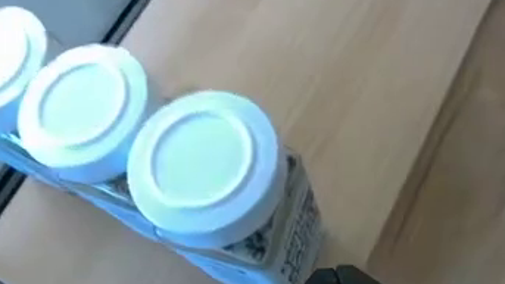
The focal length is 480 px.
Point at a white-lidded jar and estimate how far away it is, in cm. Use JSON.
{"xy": [92, 99], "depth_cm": 14.6}
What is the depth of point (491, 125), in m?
0.282
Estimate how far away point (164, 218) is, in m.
0.127
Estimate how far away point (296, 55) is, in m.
0.271
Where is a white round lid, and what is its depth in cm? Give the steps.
Position in the image: (205, 158)
Edges: (137, 205), (275, 136)
Apparent size = sqrt((275 - 137)^2 + (205 - 136)^2) = 154 px
Real size ≈ 4.2 cm
Distance from the camera = focal length * real size / apparent size = 480 * 4.2 / 154 = 13.1 cm
